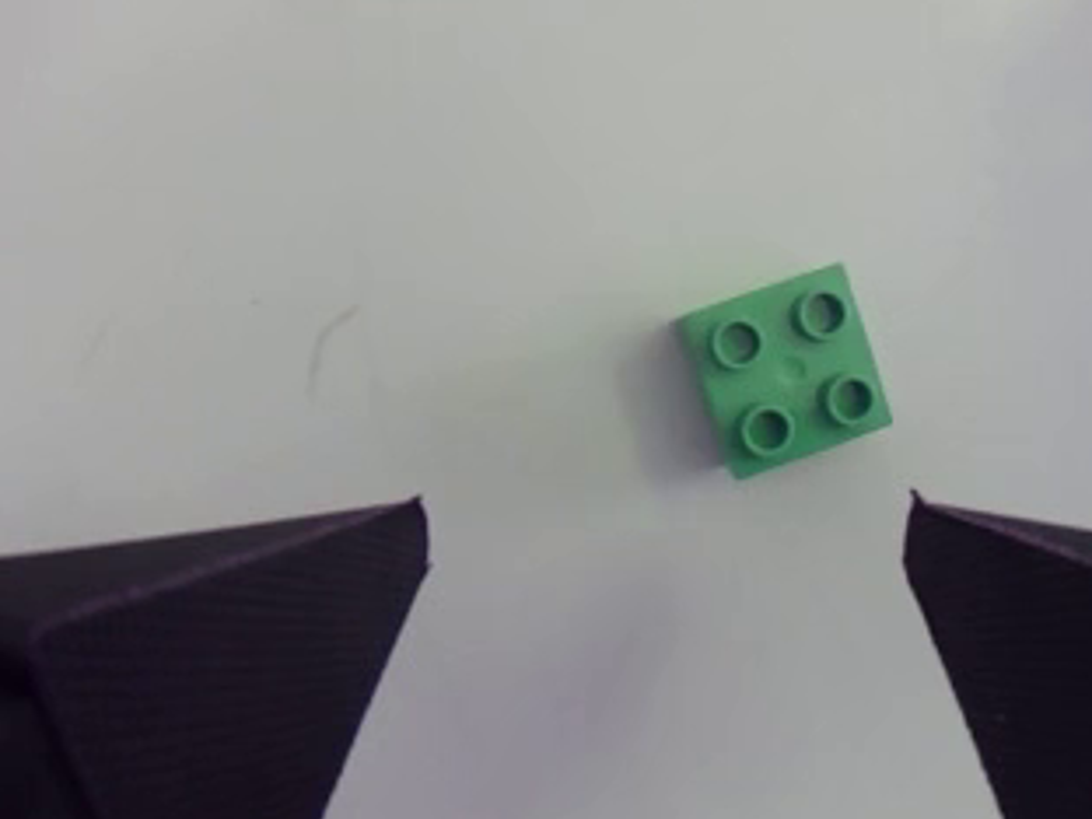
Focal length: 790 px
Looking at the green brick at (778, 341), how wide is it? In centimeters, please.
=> 3.0
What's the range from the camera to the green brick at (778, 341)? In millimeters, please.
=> 140
